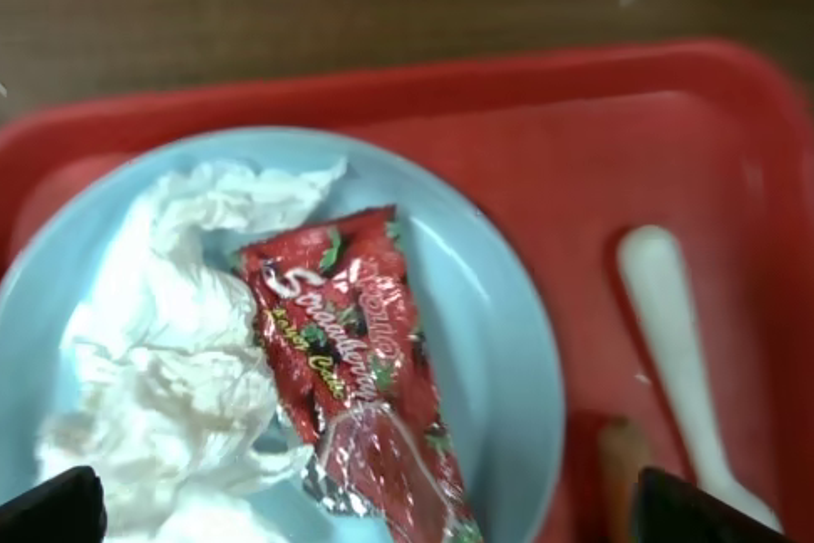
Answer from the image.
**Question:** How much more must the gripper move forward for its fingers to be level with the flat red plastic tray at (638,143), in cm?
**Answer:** 13.9 cm

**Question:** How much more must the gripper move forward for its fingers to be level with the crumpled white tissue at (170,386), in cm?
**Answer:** 8.4 cm

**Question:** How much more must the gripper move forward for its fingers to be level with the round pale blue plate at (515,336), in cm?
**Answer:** 10.1 cm

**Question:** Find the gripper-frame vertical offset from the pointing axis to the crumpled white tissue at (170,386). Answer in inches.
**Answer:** down by 1.4 in

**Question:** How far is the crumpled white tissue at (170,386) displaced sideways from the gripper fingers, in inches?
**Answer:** left by 2.7 in

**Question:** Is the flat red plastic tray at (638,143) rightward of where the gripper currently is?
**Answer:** yep

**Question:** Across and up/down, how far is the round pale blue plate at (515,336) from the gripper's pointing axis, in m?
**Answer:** right by 0.053 m, down by 0.025 m

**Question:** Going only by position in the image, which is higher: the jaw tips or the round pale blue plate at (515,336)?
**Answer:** the round pale blue plate at (515,336)

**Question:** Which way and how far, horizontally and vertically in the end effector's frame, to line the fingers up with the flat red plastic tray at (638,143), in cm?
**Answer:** right by 10.2 cm, up by 3.7 cm

